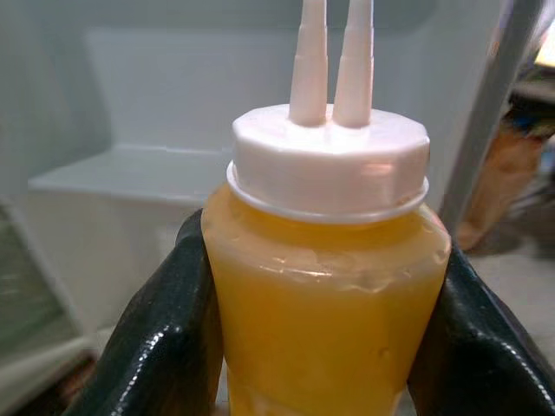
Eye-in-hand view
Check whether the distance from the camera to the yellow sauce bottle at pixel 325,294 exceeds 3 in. no
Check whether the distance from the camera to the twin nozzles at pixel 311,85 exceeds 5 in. no
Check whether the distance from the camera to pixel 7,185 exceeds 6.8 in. yes
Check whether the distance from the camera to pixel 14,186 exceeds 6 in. yes
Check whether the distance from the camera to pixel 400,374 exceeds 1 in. yes
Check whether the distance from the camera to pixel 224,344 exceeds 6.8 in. no
